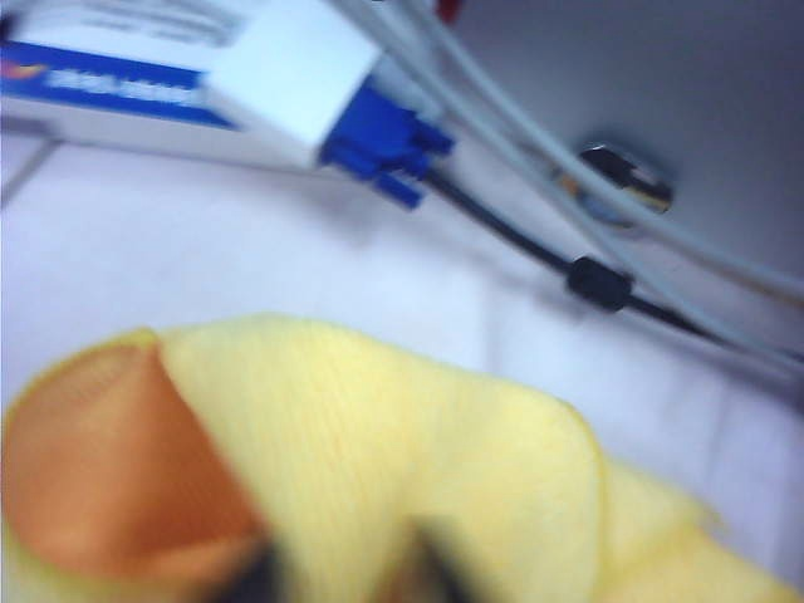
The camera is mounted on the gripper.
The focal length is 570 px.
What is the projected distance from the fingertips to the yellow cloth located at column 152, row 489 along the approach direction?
about 2.6 centimetres
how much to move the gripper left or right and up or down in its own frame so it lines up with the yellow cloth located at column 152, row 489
5.0 centimetres left, 2.3 centimetres down
